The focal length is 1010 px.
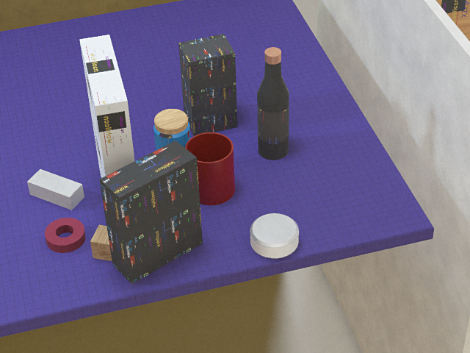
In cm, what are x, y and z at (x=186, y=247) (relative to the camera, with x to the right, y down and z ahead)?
(-8.4, 12.4, 176.4)

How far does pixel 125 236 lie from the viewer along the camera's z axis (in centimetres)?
164.4

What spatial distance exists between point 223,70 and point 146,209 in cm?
40.4

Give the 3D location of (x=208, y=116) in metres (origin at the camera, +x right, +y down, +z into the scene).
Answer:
(-0.051, -0.118, 1.991)

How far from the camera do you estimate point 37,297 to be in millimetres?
1703

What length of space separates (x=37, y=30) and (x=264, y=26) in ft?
1.706

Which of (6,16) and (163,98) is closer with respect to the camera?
(163,98)

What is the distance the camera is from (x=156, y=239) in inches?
66.85

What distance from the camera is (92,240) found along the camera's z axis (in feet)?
5.708

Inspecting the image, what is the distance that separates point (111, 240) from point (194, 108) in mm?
380

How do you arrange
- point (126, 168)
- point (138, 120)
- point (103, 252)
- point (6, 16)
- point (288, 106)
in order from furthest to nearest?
point (6, 16), point (138, 120), point (288, 106), point (103, 252), point (126, 168)

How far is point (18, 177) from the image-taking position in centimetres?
193.6

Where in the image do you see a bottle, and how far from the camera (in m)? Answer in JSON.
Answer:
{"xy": [273, 109], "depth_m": 1.872}

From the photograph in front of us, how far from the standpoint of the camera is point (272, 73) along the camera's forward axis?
1.836 metres

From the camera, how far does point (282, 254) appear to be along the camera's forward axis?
1747 millimetres

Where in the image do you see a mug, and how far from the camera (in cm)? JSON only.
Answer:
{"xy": [216, 173], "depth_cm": 181.2}

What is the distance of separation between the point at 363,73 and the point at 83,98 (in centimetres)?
64.5

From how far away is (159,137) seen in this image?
1.829m
